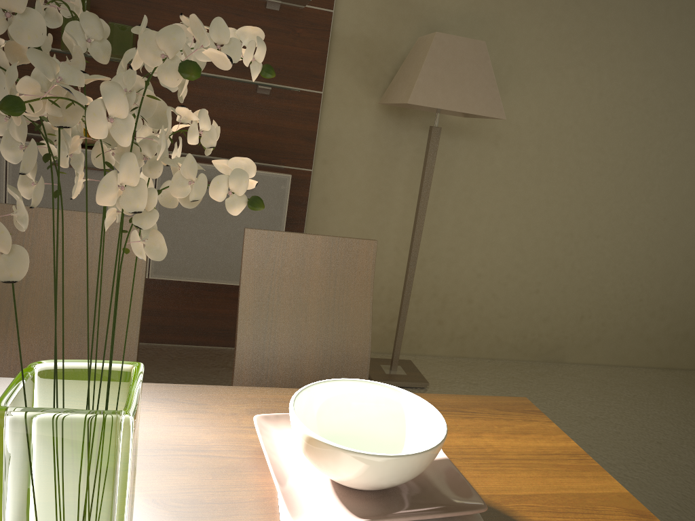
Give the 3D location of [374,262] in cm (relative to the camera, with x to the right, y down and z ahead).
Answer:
(7, 0, 161)

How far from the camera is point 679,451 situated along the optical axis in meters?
2.94

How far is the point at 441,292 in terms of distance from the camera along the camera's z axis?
3623 mm

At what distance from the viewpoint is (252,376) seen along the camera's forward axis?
1.51 meters

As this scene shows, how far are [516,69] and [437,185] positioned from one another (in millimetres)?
779

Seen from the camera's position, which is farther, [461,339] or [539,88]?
[461,339]

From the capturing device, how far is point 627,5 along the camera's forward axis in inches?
135

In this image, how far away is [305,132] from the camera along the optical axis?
317cm

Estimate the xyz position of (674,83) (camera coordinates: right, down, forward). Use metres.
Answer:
(1.97, -1.07, 3.62)

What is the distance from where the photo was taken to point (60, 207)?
2680 millimetres

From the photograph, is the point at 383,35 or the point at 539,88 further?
the point at 539,88

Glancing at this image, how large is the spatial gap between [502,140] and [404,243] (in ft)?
2.69

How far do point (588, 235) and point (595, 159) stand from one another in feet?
1.52

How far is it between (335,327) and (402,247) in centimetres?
198

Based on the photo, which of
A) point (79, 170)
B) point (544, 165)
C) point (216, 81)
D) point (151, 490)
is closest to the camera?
point (79, 170)

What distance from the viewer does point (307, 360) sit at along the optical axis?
5.06 feet

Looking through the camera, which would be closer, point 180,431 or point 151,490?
point 151,490

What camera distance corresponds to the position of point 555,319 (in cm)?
385

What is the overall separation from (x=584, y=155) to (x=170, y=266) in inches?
97.2

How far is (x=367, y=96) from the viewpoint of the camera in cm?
324

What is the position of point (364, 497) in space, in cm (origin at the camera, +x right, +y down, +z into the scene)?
(2, 33, 85)

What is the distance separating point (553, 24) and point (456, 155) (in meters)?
0.90

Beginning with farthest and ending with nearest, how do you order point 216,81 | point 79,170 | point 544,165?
point 544,165 → point 216,81 → point 79,170
